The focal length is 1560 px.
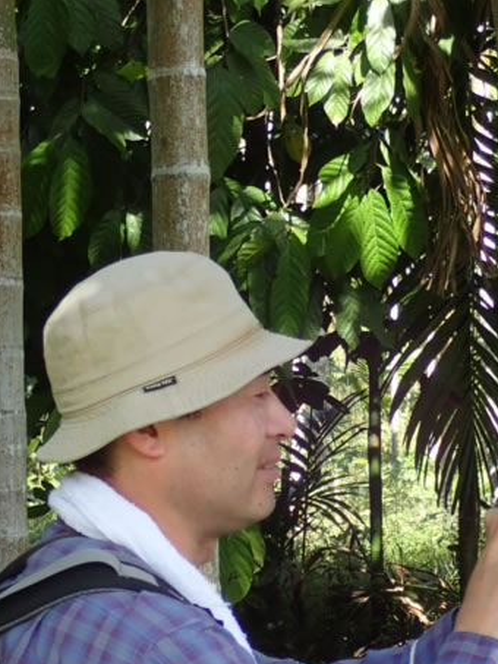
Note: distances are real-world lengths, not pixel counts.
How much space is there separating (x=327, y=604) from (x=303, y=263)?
112 inches

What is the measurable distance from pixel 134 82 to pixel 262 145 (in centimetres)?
93

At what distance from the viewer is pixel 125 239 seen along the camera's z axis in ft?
14.5

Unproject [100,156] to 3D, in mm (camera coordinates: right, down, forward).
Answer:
(-424, -501, 4535)

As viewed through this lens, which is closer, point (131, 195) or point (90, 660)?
point (90, 660)

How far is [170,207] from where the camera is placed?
9.98 ft

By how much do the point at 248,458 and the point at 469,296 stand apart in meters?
3.53

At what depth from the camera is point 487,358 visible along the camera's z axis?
17.4 ft

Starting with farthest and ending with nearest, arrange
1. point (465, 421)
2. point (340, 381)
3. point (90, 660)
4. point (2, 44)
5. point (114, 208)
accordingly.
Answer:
point (340, 381), point (465, 421), point (114, 208), point (2, 44), point (90, 660)

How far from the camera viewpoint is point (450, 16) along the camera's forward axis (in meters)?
4.71

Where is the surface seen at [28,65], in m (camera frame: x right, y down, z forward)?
(-0.58, -0.70, 4.22)

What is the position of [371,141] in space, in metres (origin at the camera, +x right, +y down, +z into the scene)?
(0.37, -0.57, 4.69)

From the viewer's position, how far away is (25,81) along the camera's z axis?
4737mm

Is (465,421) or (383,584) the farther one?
(383,584)

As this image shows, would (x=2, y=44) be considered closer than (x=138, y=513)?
No

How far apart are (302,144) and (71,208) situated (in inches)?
33.0

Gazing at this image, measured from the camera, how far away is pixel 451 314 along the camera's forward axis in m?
5.27

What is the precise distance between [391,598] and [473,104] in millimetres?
2605

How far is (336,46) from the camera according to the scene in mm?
4552

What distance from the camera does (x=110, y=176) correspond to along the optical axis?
15.1ft

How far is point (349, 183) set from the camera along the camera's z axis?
453cm

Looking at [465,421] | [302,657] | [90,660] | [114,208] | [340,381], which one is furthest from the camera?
[340,381]

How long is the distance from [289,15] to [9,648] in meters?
3.53
